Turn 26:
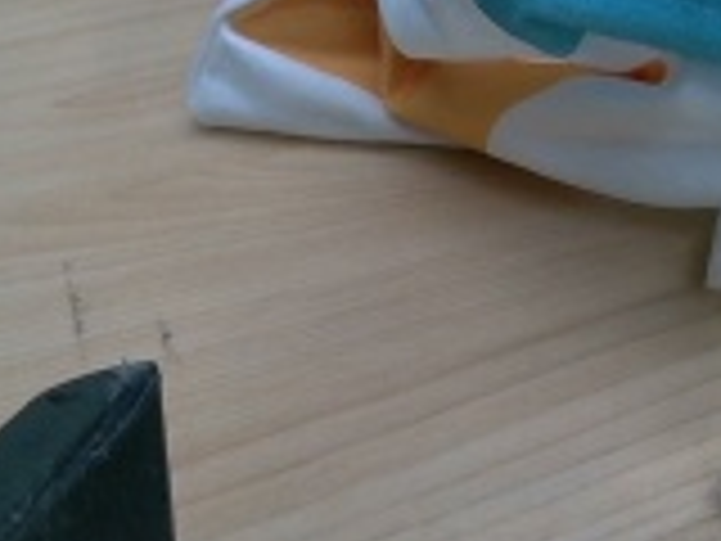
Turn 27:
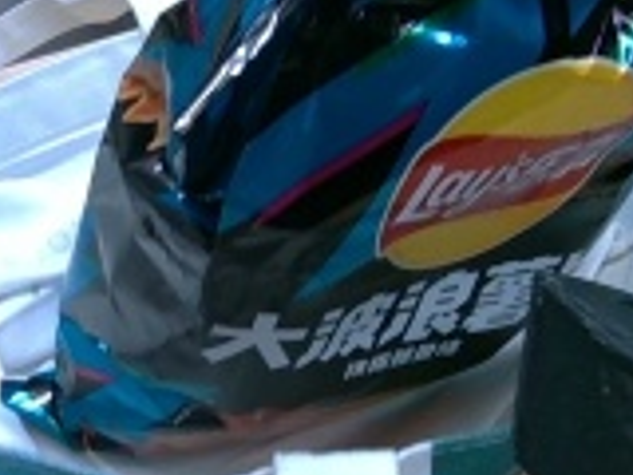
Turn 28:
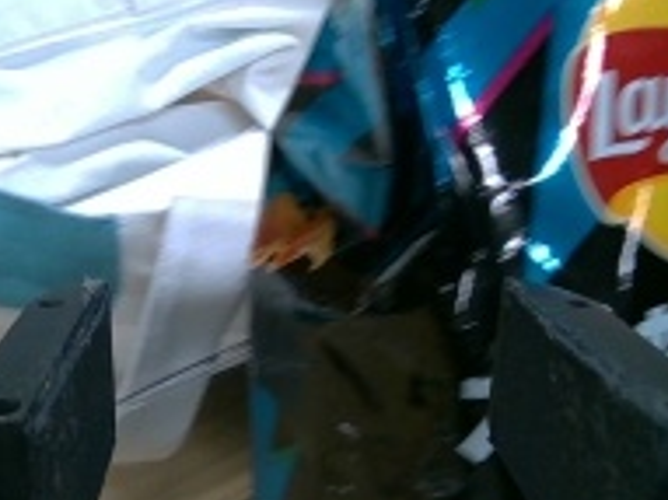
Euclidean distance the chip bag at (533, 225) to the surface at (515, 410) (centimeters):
4.7
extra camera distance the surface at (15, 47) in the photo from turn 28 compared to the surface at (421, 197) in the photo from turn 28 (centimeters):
21.6
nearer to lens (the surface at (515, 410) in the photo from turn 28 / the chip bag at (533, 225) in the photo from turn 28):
surface at (515, 410) in the photo from turn 28
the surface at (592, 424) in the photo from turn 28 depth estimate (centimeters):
8.2
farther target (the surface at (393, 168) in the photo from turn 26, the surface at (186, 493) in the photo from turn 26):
surface at (393, 168) in the photo from turn 26
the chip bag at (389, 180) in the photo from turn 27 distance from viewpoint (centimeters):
16.8
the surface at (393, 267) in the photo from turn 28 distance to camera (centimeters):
14.1
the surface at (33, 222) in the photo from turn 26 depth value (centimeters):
29.5
